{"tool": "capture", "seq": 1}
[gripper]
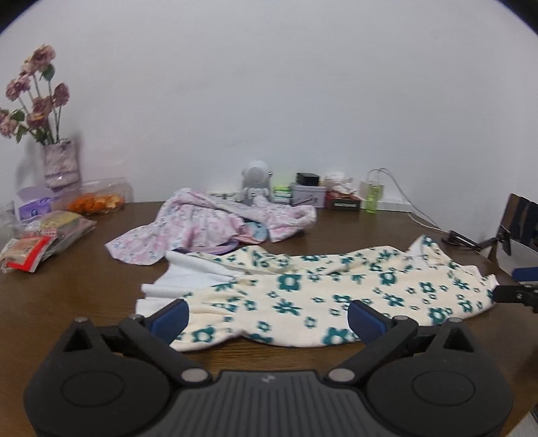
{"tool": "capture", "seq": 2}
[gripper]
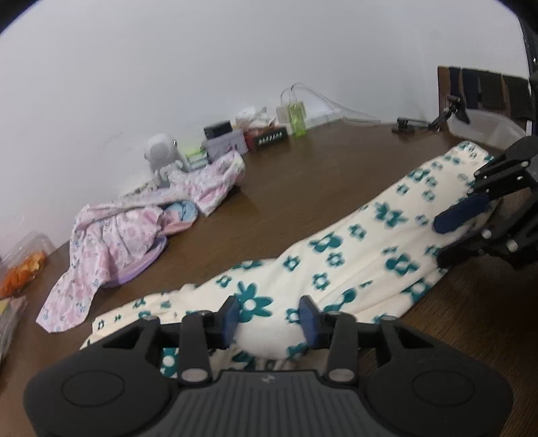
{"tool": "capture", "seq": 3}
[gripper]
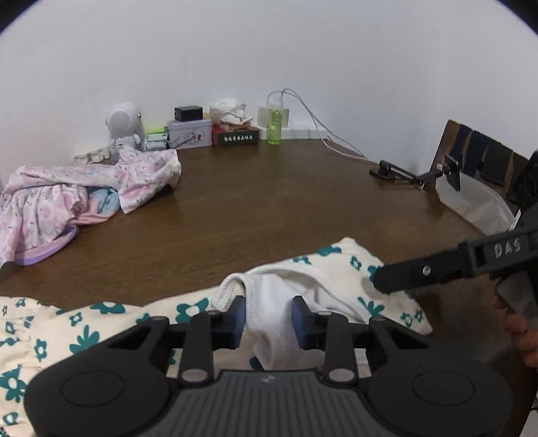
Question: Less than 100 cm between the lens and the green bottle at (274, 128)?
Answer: Yes.

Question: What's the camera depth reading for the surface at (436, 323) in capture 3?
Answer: 19.3 cm.

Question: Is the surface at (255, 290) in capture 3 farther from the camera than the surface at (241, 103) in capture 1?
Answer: No.

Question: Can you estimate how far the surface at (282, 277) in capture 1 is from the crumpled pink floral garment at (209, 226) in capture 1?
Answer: 20.0 cm.

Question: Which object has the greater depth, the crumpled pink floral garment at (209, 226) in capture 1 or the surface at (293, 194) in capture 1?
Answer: The surface at (293, 194) in capture 1.

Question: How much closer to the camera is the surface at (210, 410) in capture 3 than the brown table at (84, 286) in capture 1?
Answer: 26.0 cm.

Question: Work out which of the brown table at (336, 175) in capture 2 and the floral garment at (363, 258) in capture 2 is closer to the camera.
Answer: The floral garment.

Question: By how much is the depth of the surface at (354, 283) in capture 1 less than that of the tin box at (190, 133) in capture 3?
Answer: 19.3 cm.

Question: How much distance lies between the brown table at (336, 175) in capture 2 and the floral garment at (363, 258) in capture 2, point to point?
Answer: 21.9 cm.

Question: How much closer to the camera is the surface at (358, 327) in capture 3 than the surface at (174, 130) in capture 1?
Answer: 59.3 cm.

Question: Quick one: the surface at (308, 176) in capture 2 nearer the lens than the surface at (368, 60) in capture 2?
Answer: Yes.

